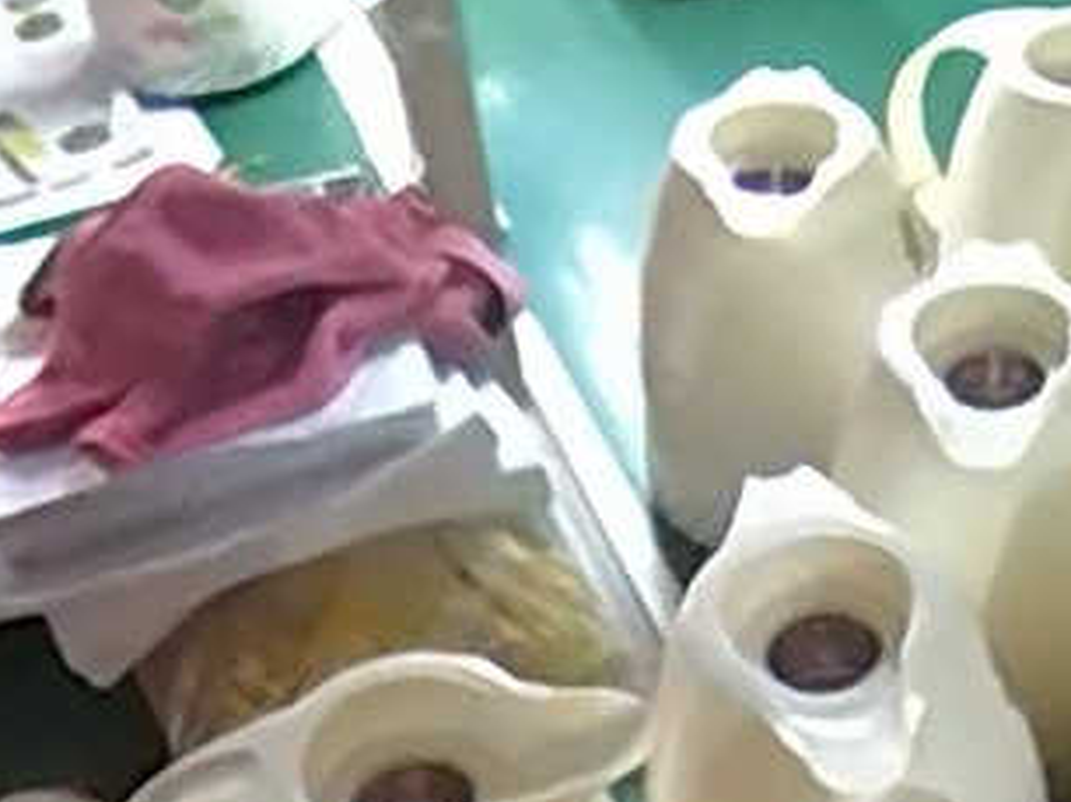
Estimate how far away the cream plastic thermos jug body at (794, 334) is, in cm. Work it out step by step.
Opposite edges: (716, 94), (713, 547)
Physical span ≈ 20.6 cm
Apparent span = sqrt((716 - 713)^2 + (547 - 94)^2) = 453 px
Focal length ≈ 2030 px
Depth = focal length * physical span / apparent span = 2030 * 20.6 / 453 = 92.3 cm
